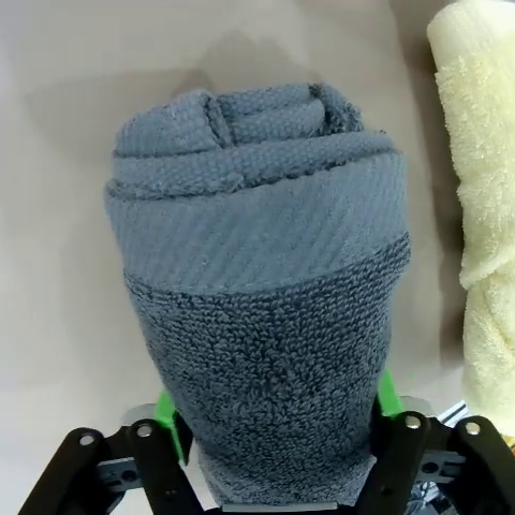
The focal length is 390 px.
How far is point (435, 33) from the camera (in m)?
0.122
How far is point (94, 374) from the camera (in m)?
0.150
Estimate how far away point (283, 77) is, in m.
0.132
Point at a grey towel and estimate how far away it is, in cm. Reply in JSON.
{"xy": [255, 203], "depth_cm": 7.0}
